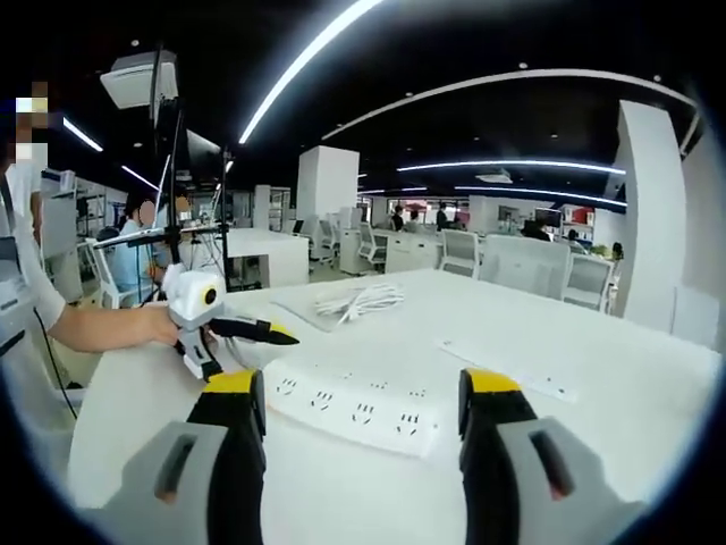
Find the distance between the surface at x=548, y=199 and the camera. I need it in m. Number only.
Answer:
4.02
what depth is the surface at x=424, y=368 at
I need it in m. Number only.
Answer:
0.34
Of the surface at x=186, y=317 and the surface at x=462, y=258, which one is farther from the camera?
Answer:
surface at x=462, y=258
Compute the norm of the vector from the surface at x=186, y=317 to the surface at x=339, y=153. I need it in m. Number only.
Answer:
5.26
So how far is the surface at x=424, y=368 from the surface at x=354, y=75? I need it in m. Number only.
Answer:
3.18
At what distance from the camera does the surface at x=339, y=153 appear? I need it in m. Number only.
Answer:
4.79
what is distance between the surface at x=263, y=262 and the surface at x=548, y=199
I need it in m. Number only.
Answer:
5.67
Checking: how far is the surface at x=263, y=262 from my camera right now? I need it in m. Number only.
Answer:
2.16
